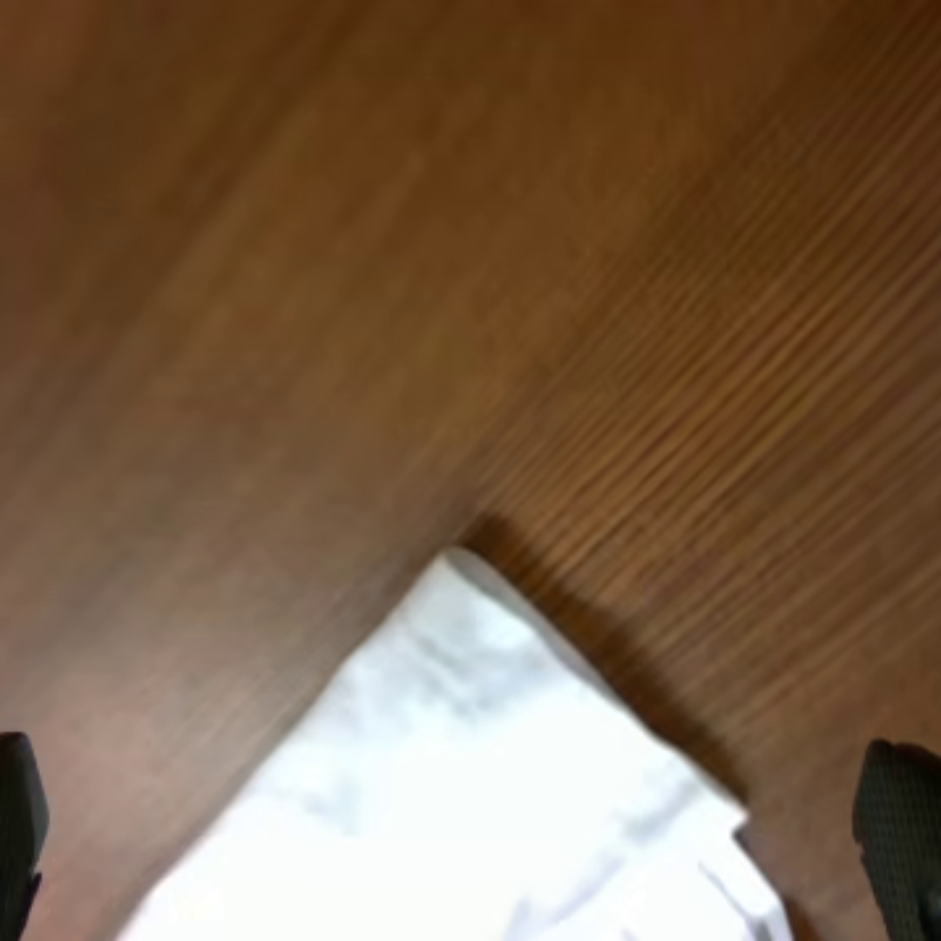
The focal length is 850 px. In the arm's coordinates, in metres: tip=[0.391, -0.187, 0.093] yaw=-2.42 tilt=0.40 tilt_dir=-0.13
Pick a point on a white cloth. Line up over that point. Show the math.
White cloth: pixel (471, 808)
Spot straight below the gripper: (594, 564)
Error right in the picture ≈ -0.028 m
Error up in the picture ≈ -0.064 m
Picture right, in the arm's axes = (cos(yaw), sin(yaw)) = (cos(-2.42), sin(-2.42)) = (-0.751, -0.661)
Picture up, in the arm's axes = (-sin(yaw), cos(yaw)) = (0.661, -0.751)
Move = error right × picture right + error up × picture up = -0.028 × (-0.751, -0.661) + (-0.064) × (0.661, -0.751) = (-0.021, 0.067) m
Target = tip + move = (0.391, -0.187) + (-0.021, 0.067) = (0.370, -0.120) m
Length of the move = √((-0.021)² + 0.067²) = 0.070 m
Lined up already (within 0.02 m)? 0.070 ≥ 0.02, so no
